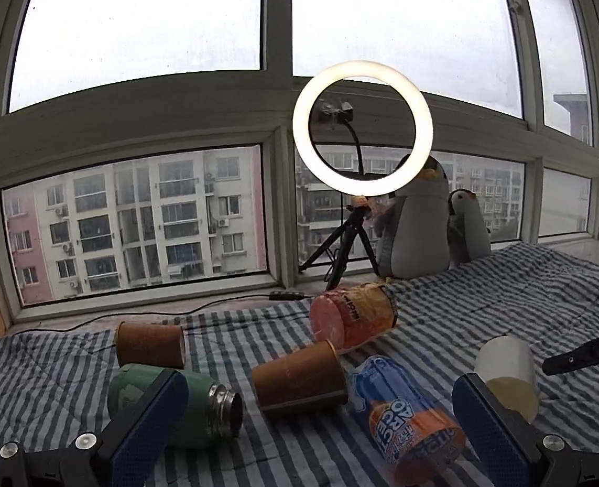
the point at [445, 364] depth - 0.360 metres
the point at [464, 227] depth from viewpoint - 0.740 metres
camera range to the point at [287, 53] - 0.592 metres
measured depth of the point at [216, 92] - 0.564 metres
the point at [496, 206] → the point at [558, 200] length - 0.456 metres
the point at [496, 206] camera depth - 0.927 metres
sensor-to-point at [99, 236] distance - 0.611 metres
the point at [558, 200] depth estimate - 1.034 metres
